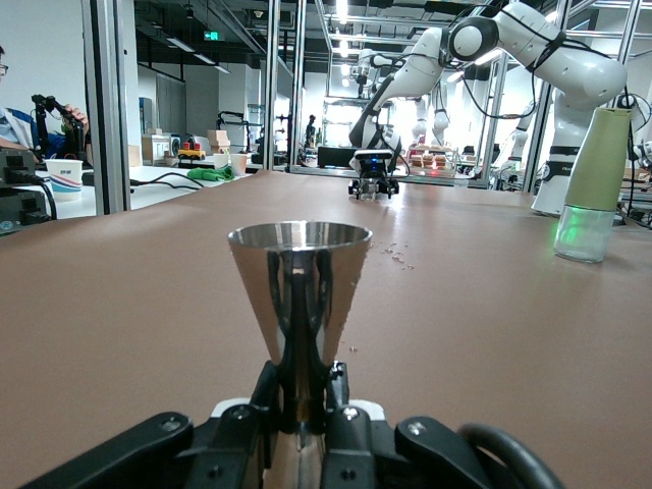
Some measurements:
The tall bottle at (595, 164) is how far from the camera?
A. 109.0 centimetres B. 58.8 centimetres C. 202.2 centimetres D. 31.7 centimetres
B.
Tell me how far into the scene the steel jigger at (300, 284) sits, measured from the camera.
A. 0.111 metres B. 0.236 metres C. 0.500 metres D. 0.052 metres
A.
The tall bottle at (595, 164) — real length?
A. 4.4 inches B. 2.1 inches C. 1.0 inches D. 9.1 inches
D.
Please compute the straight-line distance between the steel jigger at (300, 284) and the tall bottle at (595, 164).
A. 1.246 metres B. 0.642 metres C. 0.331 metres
B.
